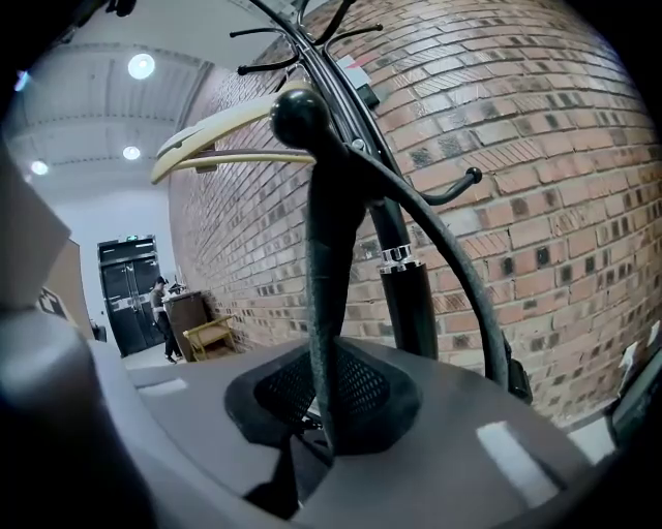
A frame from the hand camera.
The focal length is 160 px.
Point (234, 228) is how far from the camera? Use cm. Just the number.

82.1

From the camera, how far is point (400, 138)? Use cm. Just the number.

30.9

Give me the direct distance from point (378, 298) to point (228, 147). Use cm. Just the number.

123.7

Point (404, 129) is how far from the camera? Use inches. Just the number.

11.7

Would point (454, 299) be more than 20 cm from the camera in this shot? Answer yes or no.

yes

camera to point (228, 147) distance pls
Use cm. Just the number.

77.6

